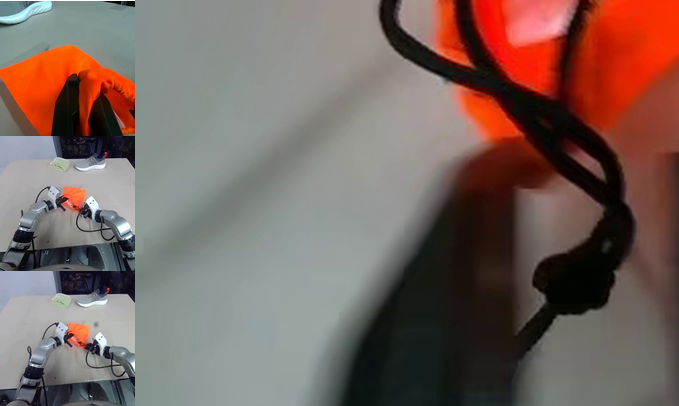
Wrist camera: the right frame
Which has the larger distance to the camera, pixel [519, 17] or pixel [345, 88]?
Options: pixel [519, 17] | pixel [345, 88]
pixel [345, 88]
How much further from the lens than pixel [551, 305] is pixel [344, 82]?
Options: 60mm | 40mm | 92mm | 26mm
60mm
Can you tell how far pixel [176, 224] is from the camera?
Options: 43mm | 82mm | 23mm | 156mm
156mm
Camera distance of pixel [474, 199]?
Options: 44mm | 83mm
83mm
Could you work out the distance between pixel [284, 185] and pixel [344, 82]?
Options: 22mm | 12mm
22mm
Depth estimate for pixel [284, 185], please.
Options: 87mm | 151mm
151mm
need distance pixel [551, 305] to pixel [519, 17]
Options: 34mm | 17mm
34mm
